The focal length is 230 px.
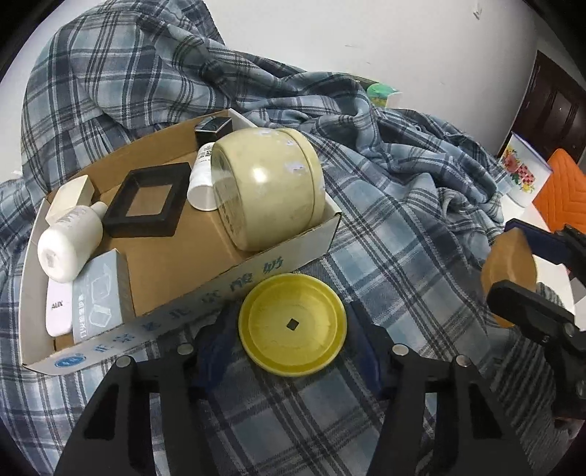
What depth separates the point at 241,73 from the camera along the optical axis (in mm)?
176

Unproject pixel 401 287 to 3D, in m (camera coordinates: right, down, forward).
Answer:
(0.074, 0.027, 0.139)

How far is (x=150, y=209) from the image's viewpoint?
16.3cm

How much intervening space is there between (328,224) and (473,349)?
135mm

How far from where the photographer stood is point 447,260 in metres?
0.142

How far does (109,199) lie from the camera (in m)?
0.168

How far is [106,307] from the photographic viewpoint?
0.097 m

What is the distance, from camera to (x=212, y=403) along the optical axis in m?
0.094

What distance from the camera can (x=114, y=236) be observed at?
145mm

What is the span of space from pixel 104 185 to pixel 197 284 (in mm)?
166

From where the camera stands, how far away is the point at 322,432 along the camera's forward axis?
87 mm

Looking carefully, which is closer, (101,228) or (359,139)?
(101,228)

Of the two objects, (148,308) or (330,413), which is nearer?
(330,413)

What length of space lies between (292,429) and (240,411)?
0.093 feet

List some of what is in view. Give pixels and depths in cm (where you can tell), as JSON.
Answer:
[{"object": "round yellow plastic lid", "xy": [292, 324], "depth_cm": 11.8}, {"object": "rumpled blue plaid cloth", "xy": [385, 227], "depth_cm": 16.4}, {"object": "dark door", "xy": [553, 106]}]

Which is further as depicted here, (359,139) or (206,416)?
(359,139)

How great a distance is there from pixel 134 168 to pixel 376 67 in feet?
1.849

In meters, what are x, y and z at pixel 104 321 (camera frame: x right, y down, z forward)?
(-0.108, 0.043, 0.091)
